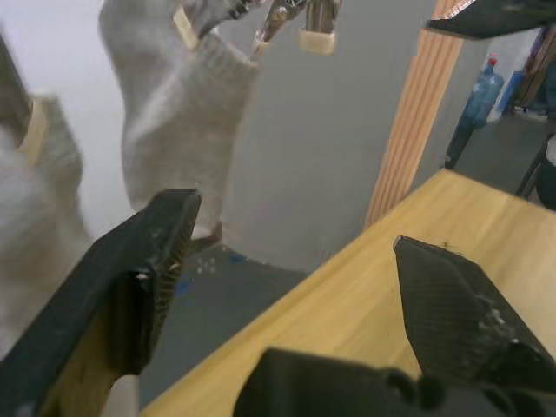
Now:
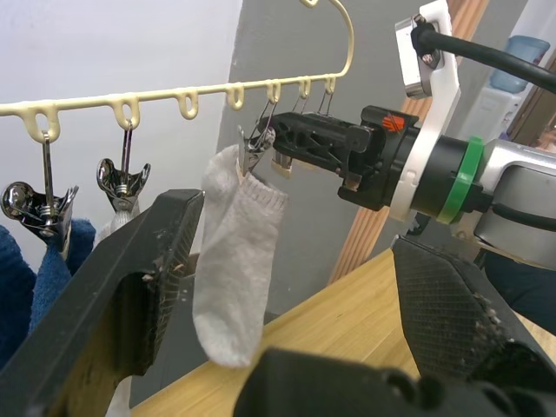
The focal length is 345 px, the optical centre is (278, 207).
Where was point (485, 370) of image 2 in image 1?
on the gripper
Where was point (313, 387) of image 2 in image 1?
on the gripper
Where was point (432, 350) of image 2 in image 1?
on the gripper
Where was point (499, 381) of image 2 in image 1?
on the gripper
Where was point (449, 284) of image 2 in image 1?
on the gripper
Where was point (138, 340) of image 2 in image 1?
on the gripper
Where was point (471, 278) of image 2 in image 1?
on the gripper
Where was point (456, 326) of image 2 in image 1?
on the gripper
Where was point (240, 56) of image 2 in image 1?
out of view
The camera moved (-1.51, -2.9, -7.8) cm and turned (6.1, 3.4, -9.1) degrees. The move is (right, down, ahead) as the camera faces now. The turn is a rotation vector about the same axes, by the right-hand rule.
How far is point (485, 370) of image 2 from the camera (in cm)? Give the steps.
In image 1: it moves with the camera, so can't triangulate
Depth ≈ 6.1 cm
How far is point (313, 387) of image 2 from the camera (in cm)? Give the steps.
In image 1: it moves with the camera, so can't triangulate
Depth ≈ 3.9 cm
